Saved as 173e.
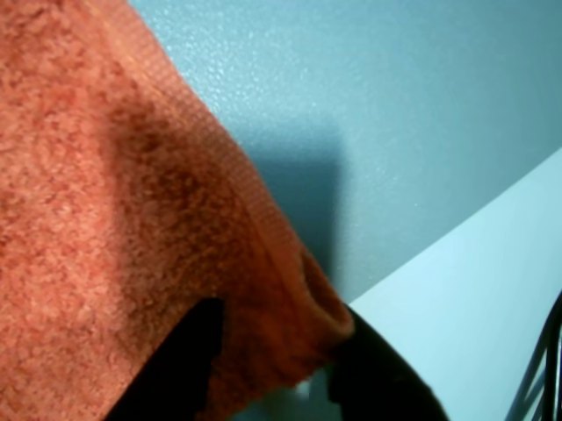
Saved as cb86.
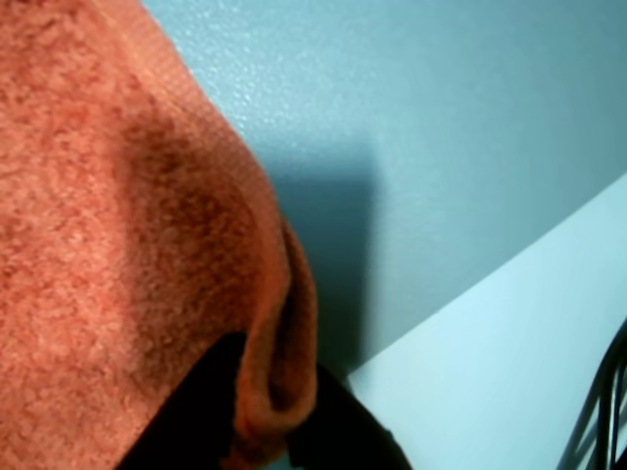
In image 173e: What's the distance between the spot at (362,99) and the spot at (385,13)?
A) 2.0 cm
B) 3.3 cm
A
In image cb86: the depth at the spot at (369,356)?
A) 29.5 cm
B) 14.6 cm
B
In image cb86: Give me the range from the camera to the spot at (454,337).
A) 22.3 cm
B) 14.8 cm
B
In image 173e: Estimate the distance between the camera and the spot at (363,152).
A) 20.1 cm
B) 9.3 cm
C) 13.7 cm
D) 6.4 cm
C
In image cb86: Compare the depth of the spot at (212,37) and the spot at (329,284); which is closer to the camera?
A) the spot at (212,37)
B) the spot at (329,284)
A
